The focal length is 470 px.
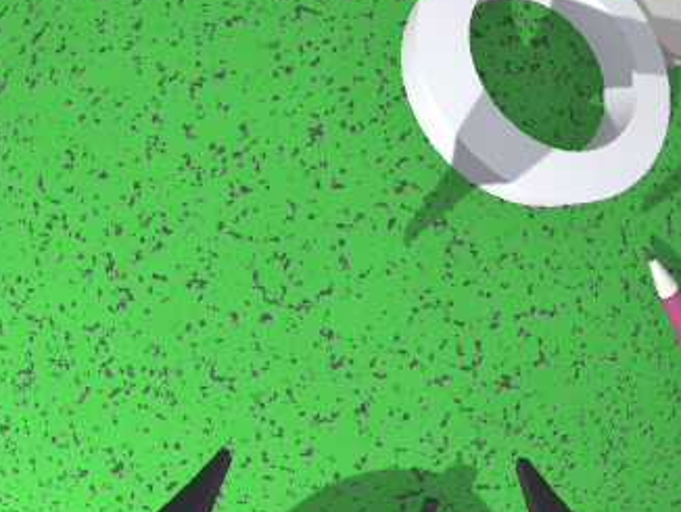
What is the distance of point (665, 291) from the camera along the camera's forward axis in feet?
0.569

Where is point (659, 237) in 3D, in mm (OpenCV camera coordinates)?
(148, -12, 183)

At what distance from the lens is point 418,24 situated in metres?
0.146

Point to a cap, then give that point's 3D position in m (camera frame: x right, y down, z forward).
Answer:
[669,11], at (0.152, -0.123, 0.163)

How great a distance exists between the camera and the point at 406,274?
172 mm

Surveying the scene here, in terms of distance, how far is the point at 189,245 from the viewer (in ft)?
0.540

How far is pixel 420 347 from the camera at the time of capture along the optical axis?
0.173m

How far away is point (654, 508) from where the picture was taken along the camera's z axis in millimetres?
188

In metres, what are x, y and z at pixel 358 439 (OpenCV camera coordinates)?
(0.006, 0.071, 0.172)

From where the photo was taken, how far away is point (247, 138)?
6.52 inches

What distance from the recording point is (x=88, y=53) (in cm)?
15.9
